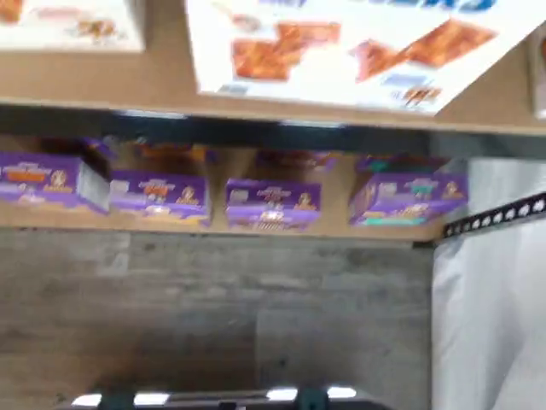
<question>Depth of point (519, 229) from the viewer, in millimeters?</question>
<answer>946 millimeters.</answer>
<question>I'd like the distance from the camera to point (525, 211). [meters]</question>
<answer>0.711 meters.</answer>
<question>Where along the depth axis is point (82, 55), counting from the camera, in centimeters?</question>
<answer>29.9 centimeters.</answer>
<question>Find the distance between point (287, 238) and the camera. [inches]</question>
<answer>40.3 inches.</answer>
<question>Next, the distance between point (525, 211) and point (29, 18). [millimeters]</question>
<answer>654 millimeters.</answer>
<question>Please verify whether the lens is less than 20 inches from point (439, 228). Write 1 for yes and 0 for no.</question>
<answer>0</answer>
